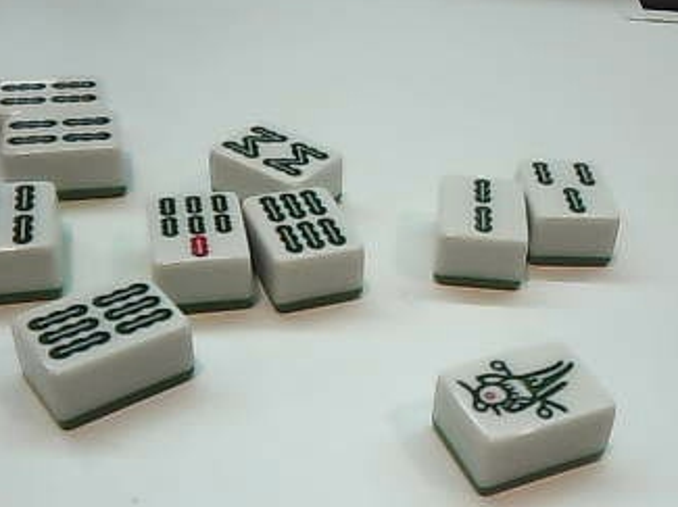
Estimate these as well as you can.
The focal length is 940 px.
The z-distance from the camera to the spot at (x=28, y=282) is 12.7 inches.
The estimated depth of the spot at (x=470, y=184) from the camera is 14.2 inches.
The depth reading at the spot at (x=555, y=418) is 10.1 inches.
